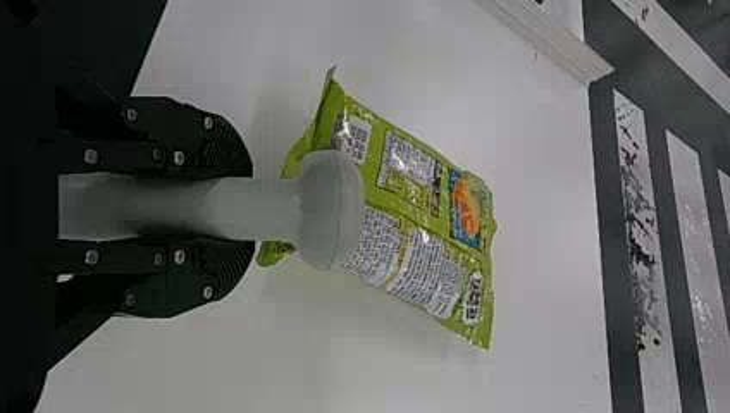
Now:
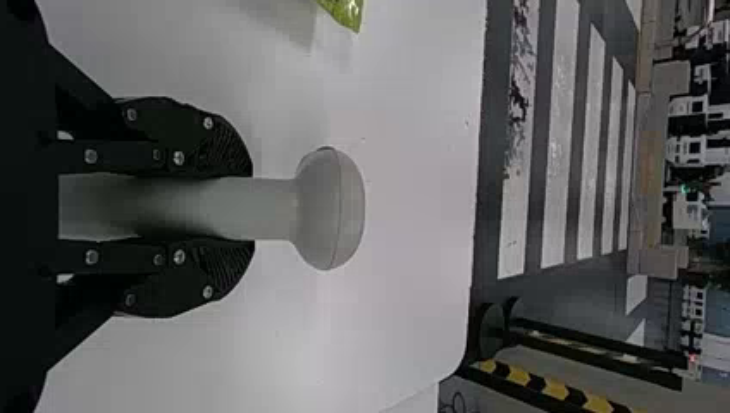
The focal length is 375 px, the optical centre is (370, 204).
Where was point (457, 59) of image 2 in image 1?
[578, 316]
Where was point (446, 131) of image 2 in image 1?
[575, 392]
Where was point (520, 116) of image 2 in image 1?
[647, 275]
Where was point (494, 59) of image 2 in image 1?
[607, 219]
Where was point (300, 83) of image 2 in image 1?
[444, 386]
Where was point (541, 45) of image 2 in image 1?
[659, 198]
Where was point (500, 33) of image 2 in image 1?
[608, 192]
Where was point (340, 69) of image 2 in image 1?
[475, 363]
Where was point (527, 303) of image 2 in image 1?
out of view
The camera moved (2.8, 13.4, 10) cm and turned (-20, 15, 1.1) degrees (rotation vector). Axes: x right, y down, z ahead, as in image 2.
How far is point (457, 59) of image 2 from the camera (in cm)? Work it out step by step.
Same point in image 1: (578, 316)
Lens distortion: small
Corrected for the turn = (578, 316) rotated by (20, -15, -1.1) degrees = (459, 175)
Parallax in y = 175 - 59 = 116 px
Pixels from centre = 175 - 204 = -29 px
Depth = (focal length * move down - pixels from centre * move ahead) / parallax = (375 * 13.4 - (-29) * 10) / 116 = (5025 - (-290)) / 116 = 5315 / 116 = 45.8 cm
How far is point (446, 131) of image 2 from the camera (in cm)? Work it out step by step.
Same point in image 1: (575, 392)
Lens distortion: small
Corrected for the turn = (575, 392) rotated by (20, -15, -1.1) degrees = (450, 235)
Parallax in y = 235 - 131 = 104 px
Pixels from centre = 235 - 204 = 31 px
Depth = (focal length * move down - pixels from centre * move ahead) / parallax = (375 * 13.4 - 31 * 10) / 104 = (5025 - 310) / 104 = 4715 / 104 = 45.3 cm
